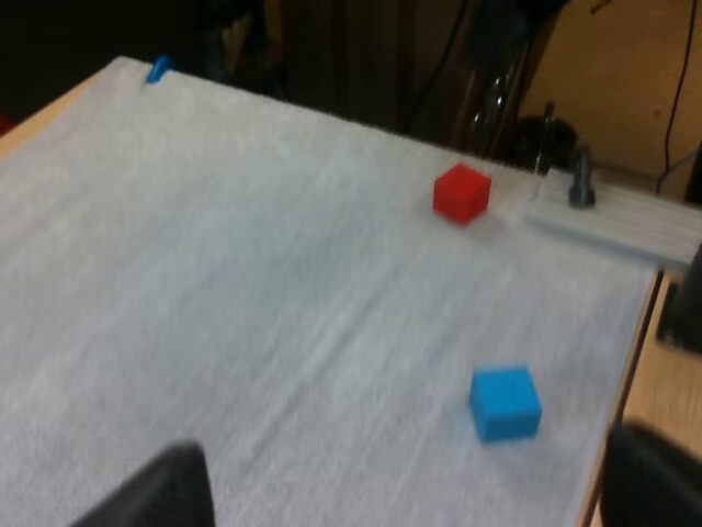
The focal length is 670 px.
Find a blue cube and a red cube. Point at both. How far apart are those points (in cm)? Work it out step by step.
Blue cube: pixel (505, 403), depth ≈ 42.8 cm
Red cube: pixel (461, 194), depth ≈ 55.0 cm
Difference in the image plane ≈ 14.8 cm
Depth difference = 55.0 − 42.8 = 12.2 cm
Distance = √(difference in the image plane² + depth difference²) = √(14.8² + 12.2²) = 19.2 cm
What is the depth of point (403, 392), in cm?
46.7
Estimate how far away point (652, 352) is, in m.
0.49
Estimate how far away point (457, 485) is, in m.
0.43
